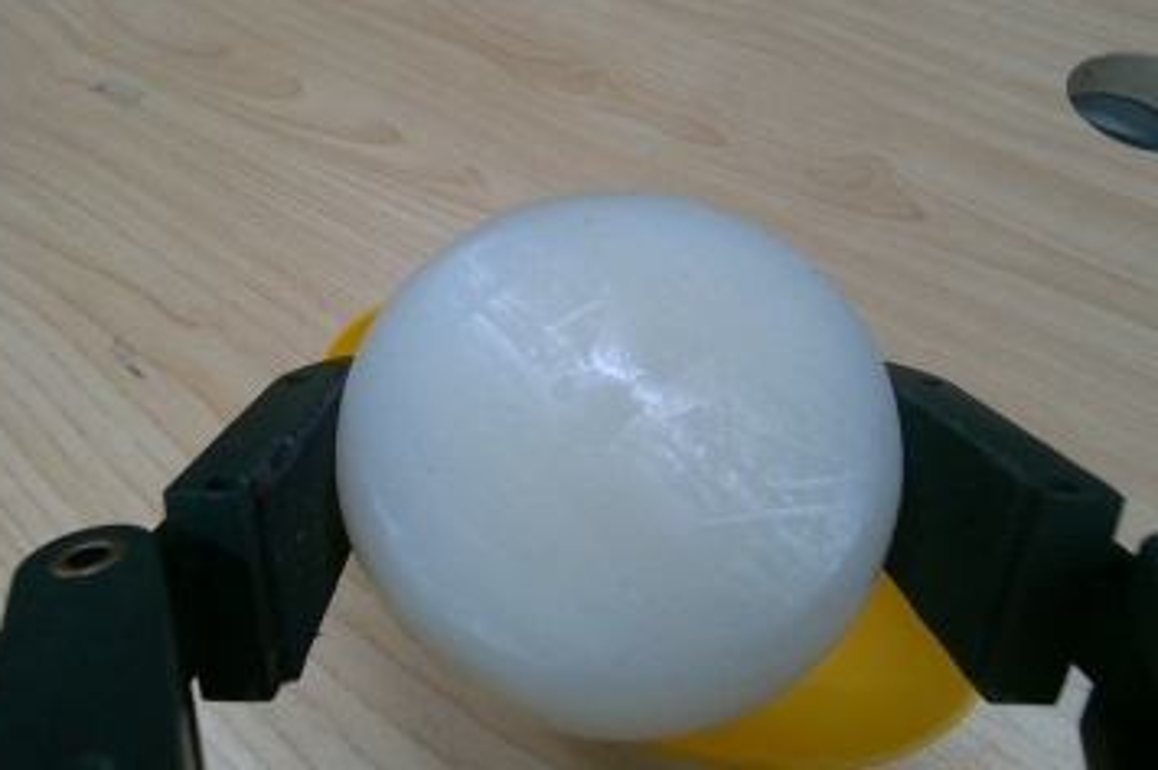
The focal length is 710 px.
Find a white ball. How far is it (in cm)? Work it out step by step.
Pixel: (618, 429)
Edge pixels: (384, 315), (859, 600)
Apparent size = √((859 − 384)² + (600 − 315)²) = 554 px
Physical size ≈ 5.9 cm
Depth = focal length × physical size / apparent size = 710 × 5.9 / 554 = 7.6 cm
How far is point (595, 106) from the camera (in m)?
0.254
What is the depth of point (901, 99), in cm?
24.7
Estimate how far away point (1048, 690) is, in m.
0.071
